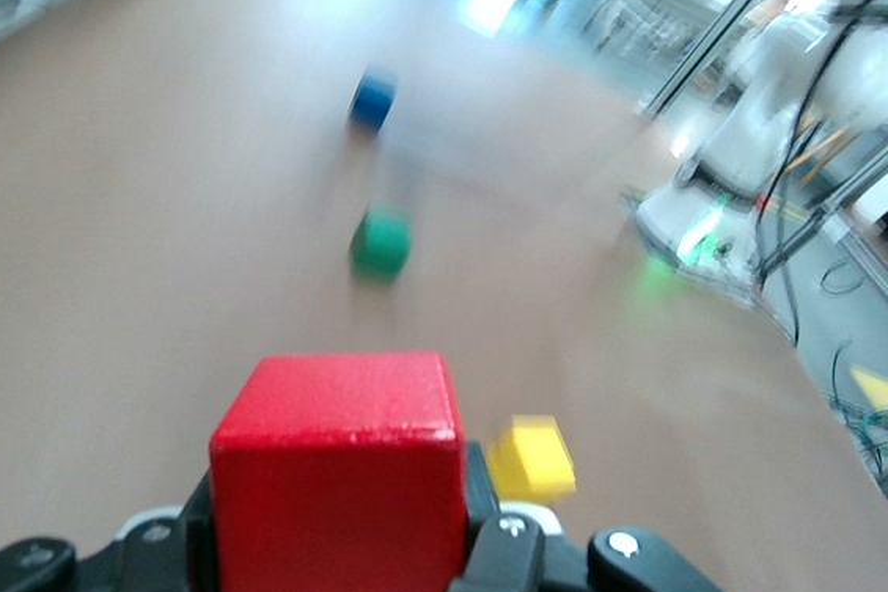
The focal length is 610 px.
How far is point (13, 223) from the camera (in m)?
0.512
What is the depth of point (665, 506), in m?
0.600
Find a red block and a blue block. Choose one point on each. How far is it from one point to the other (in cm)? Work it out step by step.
Red block: at (338, 449), depth ≈ 11.0 cm
Blue block: at (373, 99), depth ≈ 87.0 cm
Difference in the image plane ≈ 24.4 cm
Depth difference = 87.0 - 11.0 = 76.0 cm
Distance = √(difference in the image plane² + depth difference²) = √(24.4² + 76.0²) = 79.8 cm
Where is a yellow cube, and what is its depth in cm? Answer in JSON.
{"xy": [530, 464], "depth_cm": 49.6}
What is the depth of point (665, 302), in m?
0.909
